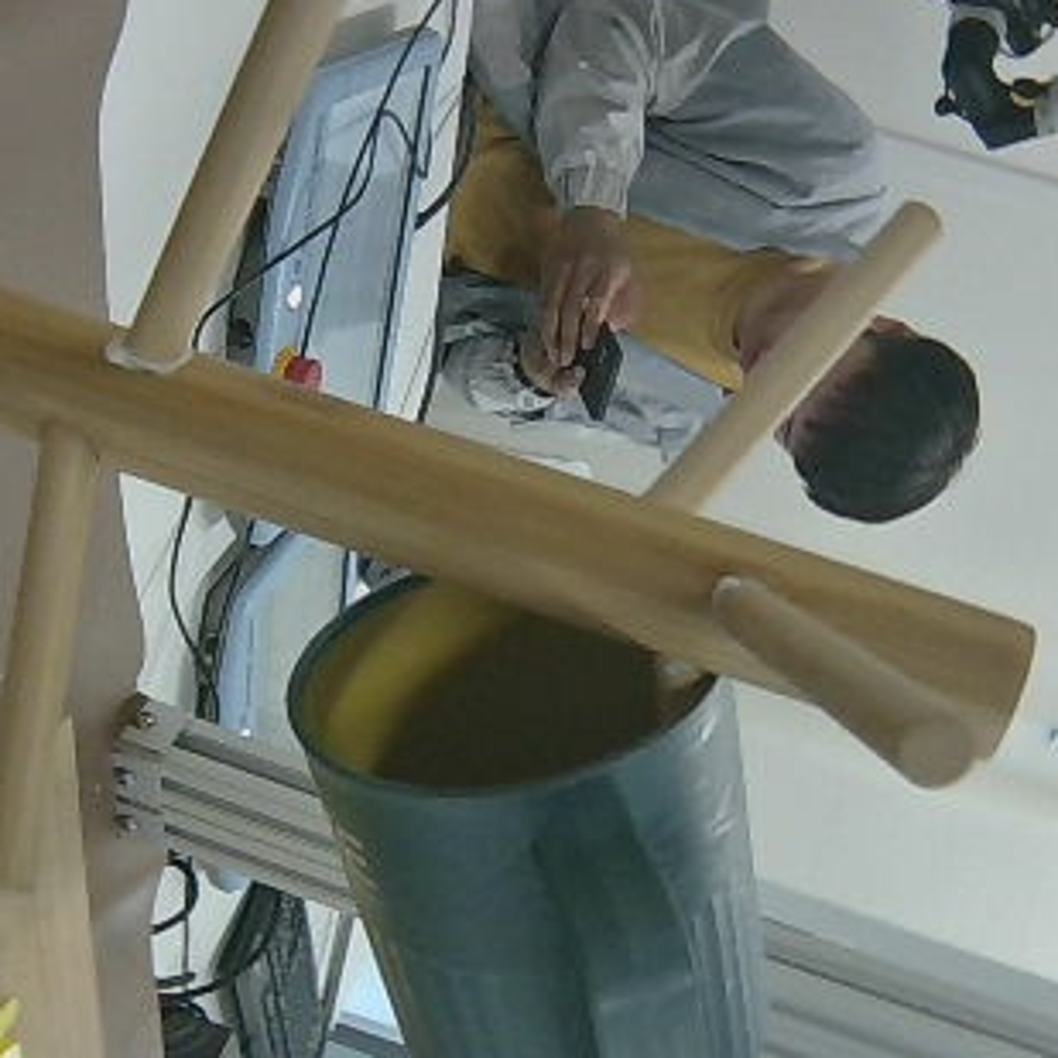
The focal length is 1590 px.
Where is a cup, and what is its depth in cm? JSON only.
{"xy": [542, 891], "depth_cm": 26.7}
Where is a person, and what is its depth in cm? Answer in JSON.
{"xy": [693, 176], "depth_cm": 173.0}
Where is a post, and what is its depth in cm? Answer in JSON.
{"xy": [248, 433], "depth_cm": 26.7}
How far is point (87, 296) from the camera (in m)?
0.536
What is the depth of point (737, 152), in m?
1.714
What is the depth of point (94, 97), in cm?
49.7
